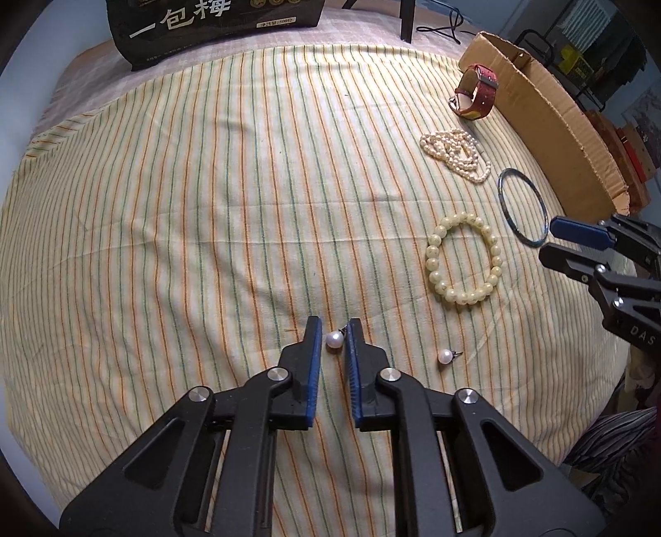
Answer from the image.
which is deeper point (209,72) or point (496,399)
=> point (209,72)
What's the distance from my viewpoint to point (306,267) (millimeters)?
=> approximately 129 millimetres
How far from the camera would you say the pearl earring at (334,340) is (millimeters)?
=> approximately 119 millimetres
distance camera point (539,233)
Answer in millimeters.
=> approximately 164 millimetres
